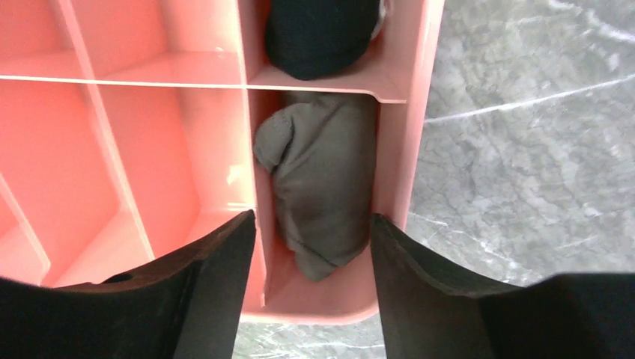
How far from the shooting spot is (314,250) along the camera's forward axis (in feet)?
0.538

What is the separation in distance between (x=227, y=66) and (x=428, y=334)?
5.44 inches

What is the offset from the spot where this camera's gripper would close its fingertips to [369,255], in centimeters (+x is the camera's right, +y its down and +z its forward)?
(3.1, 2.3, 2.7)

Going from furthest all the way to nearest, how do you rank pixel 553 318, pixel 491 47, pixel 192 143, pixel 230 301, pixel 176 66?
pixel 192 143 > pixel 491 47 > pixel 176 66 > pixel 230 301 > pixel 553 318

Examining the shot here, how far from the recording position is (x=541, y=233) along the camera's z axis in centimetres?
23.9

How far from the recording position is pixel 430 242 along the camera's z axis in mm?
248

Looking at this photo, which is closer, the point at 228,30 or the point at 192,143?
the point at 228,30

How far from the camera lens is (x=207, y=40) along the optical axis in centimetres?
17.7

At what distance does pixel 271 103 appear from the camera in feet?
0.493

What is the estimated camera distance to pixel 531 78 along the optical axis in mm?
182

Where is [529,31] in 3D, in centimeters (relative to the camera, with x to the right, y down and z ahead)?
(10.9, -7.7, 16.9)

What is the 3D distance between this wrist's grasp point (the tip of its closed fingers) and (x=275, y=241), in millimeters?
38

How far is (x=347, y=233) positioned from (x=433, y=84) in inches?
3.92

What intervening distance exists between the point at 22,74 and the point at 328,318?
0.172 metres

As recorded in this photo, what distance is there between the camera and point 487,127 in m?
0.198

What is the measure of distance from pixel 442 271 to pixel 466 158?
0.487ft

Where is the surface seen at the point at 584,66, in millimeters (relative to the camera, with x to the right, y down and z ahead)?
(144, -61, 177)

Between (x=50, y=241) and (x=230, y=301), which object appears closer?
(x=230, y=301)

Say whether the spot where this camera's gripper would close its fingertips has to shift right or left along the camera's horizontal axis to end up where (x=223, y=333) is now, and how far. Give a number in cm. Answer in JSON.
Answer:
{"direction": "left", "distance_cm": 2.7}

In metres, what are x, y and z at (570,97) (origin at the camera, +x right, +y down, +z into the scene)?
(0.143, -0.047, 0.186)

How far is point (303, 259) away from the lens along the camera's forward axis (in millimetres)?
168

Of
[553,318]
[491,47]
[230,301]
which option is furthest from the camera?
[491,47]

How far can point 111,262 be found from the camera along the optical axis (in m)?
0.195

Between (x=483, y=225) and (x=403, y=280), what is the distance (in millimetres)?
178

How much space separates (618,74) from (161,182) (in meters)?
0.261

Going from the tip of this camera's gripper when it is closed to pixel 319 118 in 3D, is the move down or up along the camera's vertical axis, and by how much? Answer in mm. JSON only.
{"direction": "up", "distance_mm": 43}
